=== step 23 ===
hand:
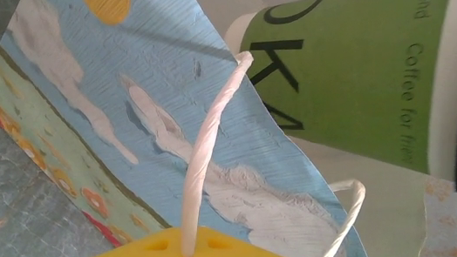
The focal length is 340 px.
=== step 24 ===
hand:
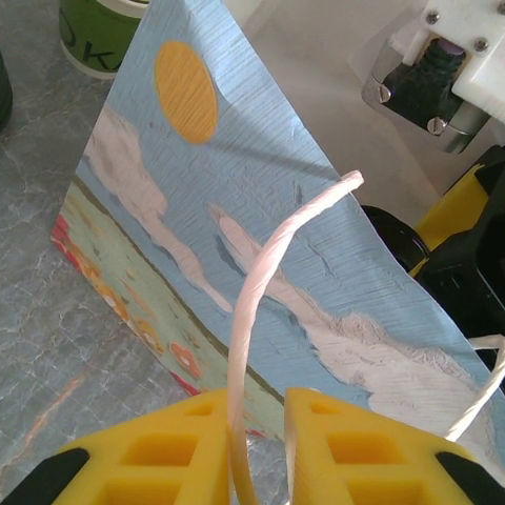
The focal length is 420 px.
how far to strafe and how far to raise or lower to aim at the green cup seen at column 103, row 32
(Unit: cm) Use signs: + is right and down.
-12.1, -8.8

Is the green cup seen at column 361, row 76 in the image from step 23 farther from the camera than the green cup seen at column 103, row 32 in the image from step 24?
Nope.

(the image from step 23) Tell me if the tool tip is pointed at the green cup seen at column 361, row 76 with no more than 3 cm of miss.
Nope.

